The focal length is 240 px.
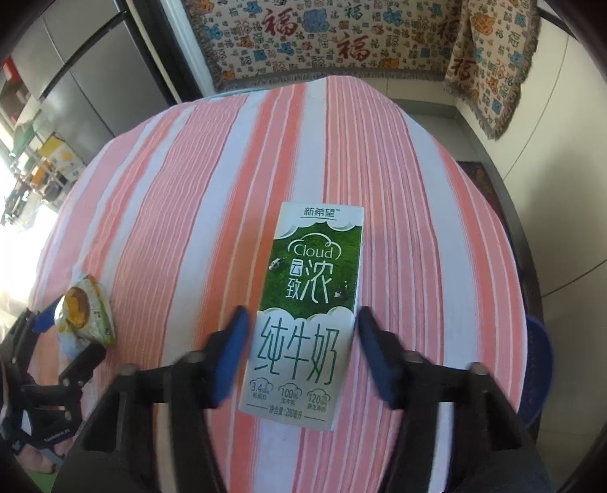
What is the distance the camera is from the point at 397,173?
0.17 m

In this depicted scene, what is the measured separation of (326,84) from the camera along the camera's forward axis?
0.775ft

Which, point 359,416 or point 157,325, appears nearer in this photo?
point 359,416

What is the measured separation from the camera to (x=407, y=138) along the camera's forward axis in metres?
0.19

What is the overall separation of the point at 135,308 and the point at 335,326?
0.16 m

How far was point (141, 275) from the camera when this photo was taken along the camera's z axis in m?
0.17

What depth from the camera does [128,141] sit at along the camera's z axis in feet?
0.90

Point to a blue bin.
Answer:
(537, 368)

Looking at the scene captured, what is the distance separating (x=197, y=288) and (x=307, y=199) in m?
0.10

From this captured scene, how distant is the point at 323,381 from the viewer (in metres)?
0.09

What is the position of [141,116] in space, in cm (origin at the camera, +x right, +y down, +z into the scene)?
(-71.4, -58.7, 74.0)

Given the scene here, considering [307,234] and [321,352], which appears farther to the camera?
[307,234]

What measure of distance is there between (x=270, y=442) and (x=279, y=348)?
0.236 feet

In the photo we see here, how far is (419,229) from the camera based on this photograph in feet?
0.48

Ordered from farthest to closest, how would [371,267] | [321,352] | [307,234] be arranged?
[371,267], [307,234], [321,352]

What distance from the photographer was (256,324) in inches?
4.25

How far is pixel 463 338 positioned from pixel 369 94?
258 millimetres

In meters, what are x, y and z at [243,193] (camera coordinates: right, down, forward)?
(-0.049, -0.044, 0.185)
